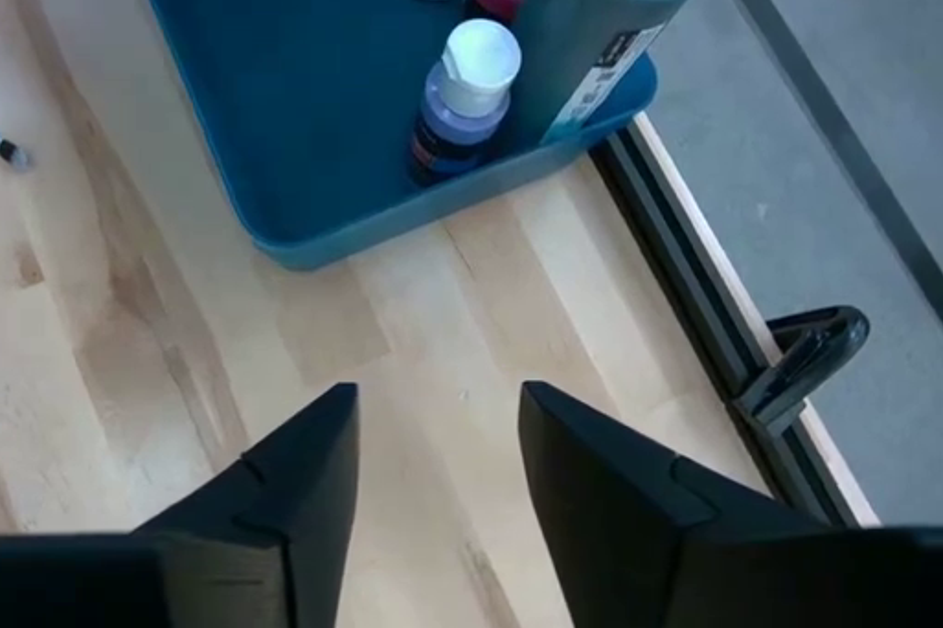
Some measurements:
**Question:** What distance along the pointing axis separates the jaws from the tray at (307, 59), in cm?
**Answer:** About 24.0 cm along the axis.

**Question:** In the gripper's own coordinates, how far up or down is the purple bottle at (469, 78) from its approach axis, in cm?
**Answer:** Move the gripper 5.9 cm up.

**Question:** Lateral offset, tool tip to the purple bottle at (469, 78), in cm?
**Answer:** 1.5 cm right or so.

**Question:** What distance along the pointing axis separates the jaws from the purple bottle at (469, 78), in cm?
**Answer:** Around 12.4 cm forward.

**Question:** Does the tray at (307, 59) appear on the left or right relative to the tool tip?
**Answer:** Left, no doubt.

